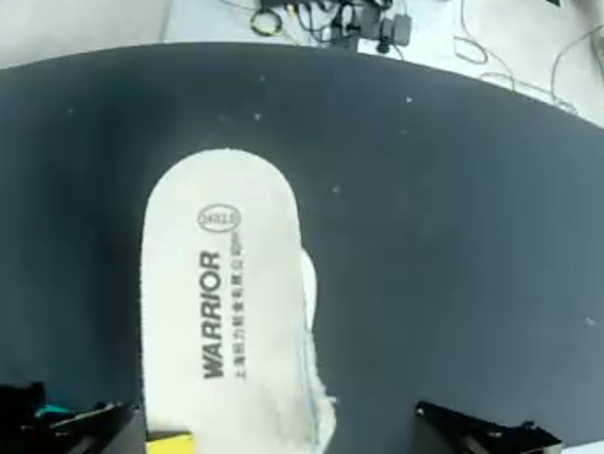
What's farther from the viewpoint: the surface at (210,231) or the surface at (187,124)? The surface at (187,124)
In three-dimensional space, how far apart are the surface at (210,231) and the surface at (425,14)? No need to be exact. Roughly 106 cm
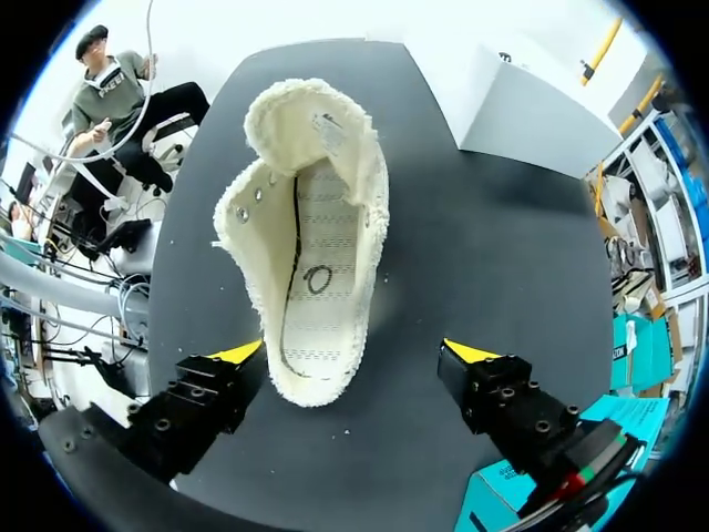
What's farther from the viewpoint: the surface at (465,145) or the sneaker at (315,243)? The surface at (465,145)
In three-dimensional space, how far apart are the surface at (524,311) and the sneaker at (315,243)? No need to be exact. Roughly 23 cm
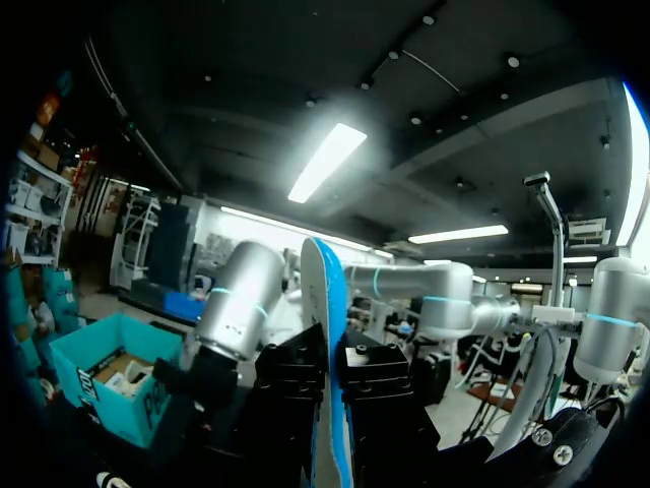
What's farther from the viewpoint: the surface at (253,172) or the surface at (379,79)? The surface at (253,172)
In three-dimensional space, how far apart are the surface at (253,172) and the surface at (480,259)? No need to be exact. Roughly 576 cm
